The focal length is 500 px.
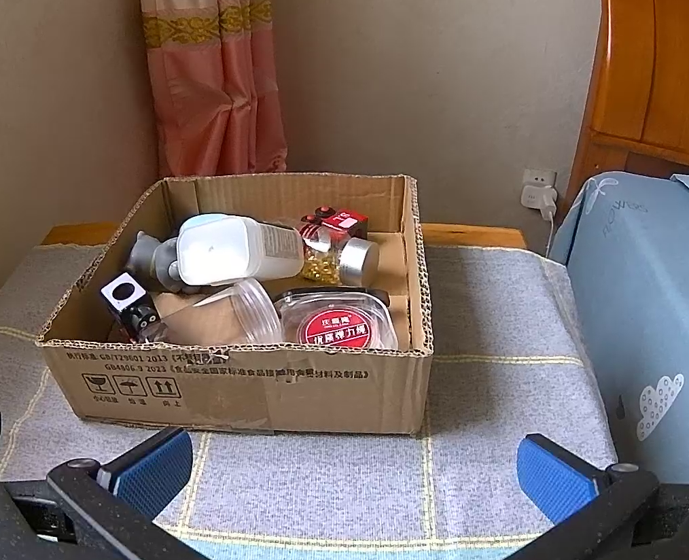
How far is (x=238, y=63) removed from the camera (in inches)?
32.34

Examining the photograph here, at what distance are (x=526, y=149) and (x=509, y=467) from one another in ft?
3.455

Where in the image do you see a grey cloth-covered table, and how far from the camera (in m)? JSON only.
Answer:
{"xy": [483, 341], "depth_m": 0.400}

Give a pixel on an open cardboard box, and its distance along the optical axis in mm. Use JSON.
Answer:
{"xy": [252, 389], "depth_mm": 296}

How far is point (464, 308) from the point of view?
43.2 centimetres

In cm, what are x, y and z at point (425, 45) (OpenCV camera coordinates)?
(18.3, -54.4, 106.9)

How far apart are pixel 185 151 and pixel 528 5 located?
2.670 feet

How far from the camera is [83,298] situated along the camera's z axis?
1.117 feet

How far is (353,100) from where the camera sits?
1.162 metres

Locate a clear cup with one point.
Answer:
(255, 310)

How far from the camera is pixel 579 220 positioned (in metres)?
1.020

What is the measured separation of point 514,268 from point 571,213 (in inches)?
26.08

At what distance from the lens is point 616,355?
0.777 metres

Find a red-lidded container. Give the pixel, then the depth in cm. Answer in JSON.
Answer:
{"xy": [337, 324], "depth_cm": 33.1}

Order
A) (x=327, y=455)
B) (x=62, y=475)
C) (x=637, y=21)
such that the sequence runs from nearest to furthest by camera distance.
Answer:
(x=62, y=475), (x=327, y=455), (x=637, y=21)

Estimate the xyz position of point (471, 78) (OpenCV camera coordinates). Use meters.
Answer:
(0.294, -0.479, 1.103)

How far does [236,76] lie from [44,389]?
661mm

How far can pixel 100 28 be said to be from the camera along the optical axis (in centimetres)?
68.7

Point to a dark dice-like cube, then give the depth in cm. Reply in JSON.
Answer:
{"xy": [126, 293], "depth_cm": 35.2}

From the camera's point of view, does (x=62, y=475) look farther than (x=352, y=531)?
No

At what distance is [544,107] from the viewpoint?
3.659ft

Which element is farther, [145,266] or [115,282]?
[145,266]

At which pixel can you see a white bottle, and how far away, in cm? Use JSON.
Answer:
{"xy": [225, 253], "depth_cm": 34.5}
